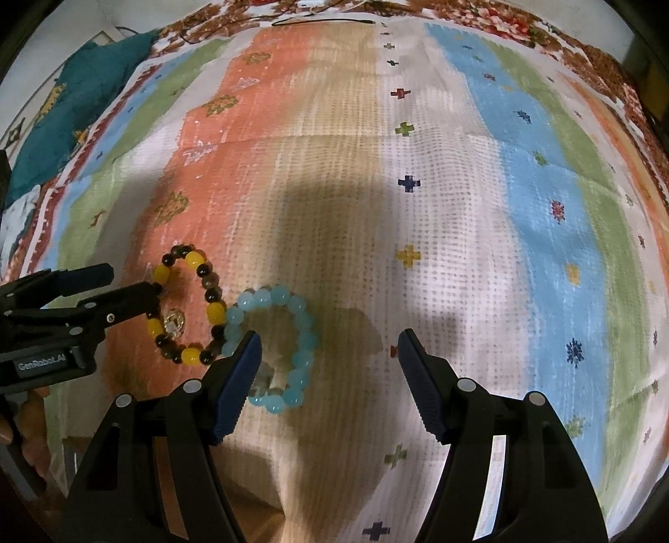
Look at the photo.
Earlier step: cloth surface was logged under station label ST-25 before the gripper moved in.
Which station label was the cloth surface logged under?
It was logged under station label ST-25.
How far is the spot at pixel (470, 239) away from the table at (418, 166) (millimeters)? Roughly is fine. Return JSON.
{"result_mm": 66}
Which one is more in the foreground, the spot at pixel (168, 259) or the spot at pixel (423, 70)? Return JSON.
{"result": "spot at pixel (168, 259)"}
Check which of the table at (418, 166) and the spot at pixel (224, 119) is farther from the camera. Return JSON.
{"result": "spot at pixel (224, 119)"}
How far does the camera sit from the spot at pixel (426, 320) (millimeters)? Roughly is fine. Return JSON.
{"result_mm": 138}
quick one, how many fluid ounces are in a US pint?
There are 16 US fluid ounces in a US pint.
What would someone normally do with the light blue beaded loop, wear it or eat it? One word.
Wear
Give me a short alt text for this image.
Two beaded bracelets on a colorful striped cloth, seen from above a black gripper.
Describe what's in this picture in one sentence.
Black gripper jaws reach over a striped cloth with small cross and star patterns, where two beaded bracelets lie touching each other on the left side.
